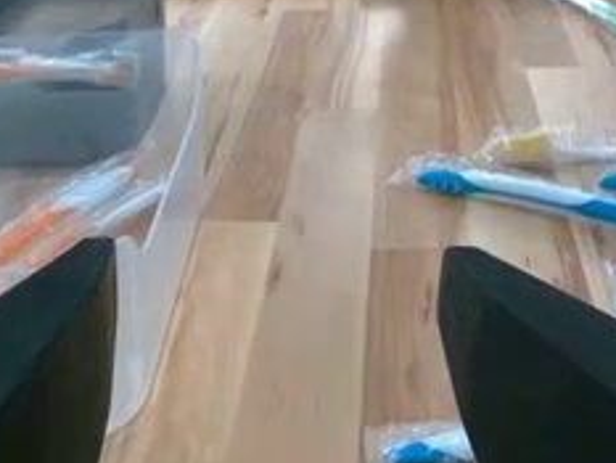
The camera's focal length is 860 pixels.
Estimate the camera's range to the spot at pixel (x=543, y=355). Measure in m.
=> 0.085 metres.
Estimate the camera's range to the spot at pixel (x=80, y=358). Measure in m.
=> 0.084 metres.
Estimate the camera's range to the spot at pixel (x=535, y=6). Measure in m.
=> 0.629 metres.
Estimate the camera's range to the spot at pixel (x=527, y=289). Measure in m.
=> 0.095 metres.
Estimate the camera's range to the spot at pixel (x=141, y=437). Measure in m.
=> 0.305 metres.
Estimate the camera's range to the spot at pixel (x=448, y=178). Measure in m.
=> 0.426 metres.
